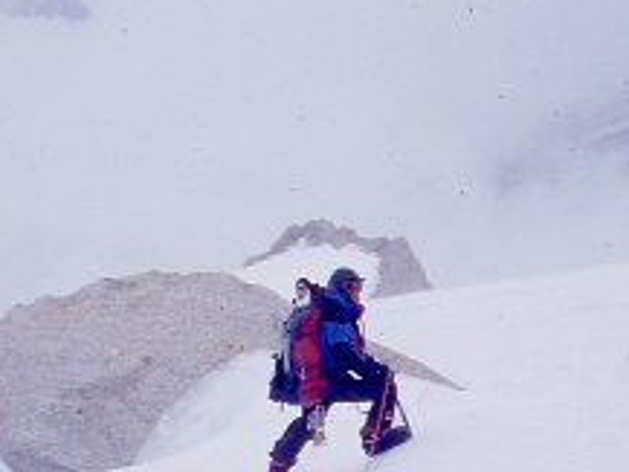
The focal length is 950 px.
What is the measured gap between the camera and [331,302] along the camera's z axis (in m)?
8.49

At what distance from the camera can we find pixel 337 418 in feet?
35.5

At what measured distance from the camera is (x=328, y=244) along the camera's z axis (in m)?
42.1

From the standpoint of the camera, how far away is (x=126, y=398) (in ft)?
46.4

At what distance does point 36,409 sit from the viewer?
1434 centimetres

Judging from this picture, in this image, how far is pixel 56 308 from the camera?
16.9m

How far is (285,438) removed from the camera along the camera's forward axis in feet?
28.3

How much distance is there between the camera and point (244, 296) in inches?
681

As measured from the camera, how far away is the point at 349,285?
8516 millimetres

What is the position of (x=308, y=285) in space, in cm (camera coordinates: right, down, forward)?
(-5, 42, 820)
